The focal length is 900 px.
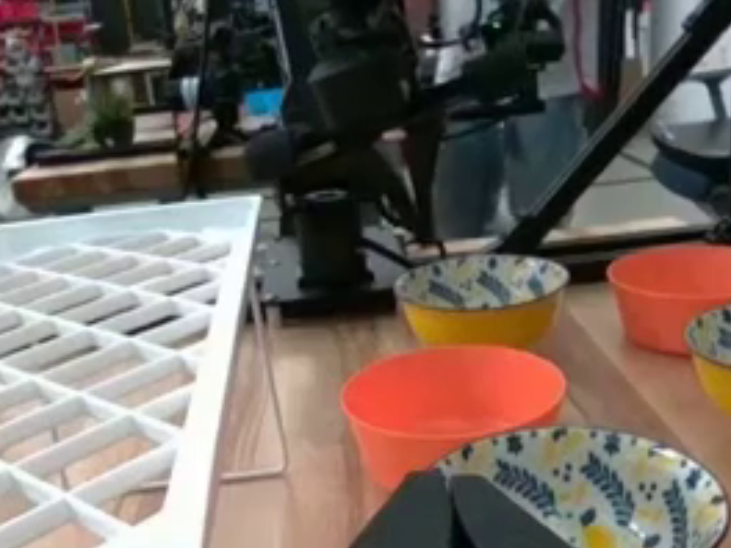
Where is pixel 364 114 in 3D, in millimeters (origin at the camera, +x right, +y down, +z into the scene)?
(-1, -94, 554)

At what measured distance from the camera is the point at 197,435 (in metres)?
0.202

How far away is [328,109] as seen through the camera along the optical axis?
54.6cm

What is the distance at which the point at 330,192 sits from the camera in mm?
758

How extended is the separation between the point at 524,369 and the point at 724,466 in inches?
4.63

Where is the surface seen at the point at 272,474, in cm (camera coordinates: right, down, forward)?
(-5.3, 11.4, 50.0)

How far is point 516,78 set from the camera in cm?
58.3

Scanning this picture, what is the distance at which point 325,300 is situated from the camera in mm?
762

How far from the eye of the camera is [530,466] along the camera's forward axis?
1.300ft

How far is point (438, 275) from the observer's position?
2.305 feet

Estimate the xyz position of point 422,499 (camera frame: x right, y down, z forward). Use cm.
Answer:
(0.6, 2.5, 9.6)

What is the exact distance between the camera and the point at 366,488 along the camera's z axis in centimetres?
46.9

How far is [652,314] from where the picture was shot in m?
0.629
